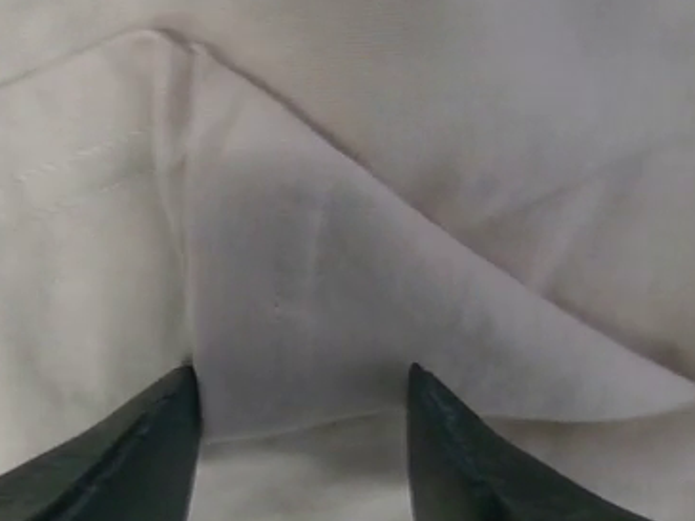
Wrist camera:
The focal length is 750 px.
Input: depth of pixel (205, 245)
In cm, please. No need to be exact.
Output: Around 13 cm.
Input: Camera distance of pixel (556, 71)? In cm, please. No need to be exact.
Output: Maybe 15 cm.
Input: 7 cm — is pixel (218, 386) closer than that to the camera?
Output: no
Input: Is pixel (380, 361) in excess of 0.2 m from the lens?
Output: no
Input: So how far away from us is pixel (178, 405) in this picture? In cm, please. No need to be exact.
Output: That's 13 cm.
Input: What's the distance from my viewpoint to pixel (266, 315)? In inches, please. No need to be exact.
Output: The camera is 5 in from pixel (266, 315).
